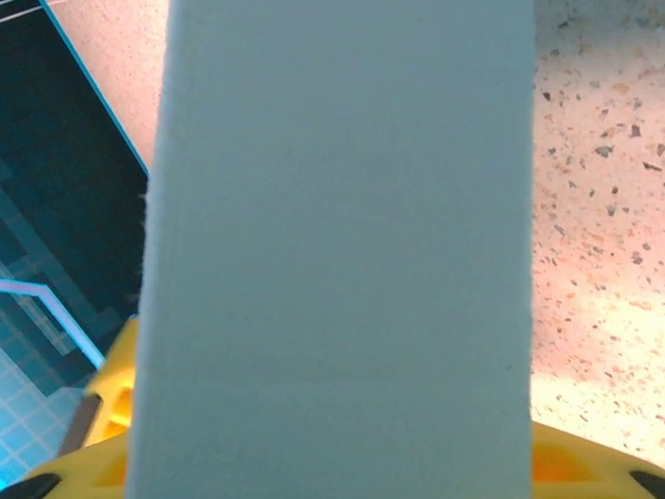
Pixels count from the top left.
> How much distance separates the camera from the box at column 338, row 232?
Its depth is about 5.2cm.
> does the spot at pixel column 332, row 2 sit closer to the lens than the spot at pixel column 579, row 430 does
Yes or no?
Yes
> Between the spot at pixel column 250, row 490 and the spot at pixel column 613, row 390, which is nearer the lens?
The spot at pixel column 250, row 490 is closest.
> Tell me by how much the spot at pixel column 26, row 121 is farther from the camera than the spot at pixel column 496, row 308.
Roughly 58.4cm.
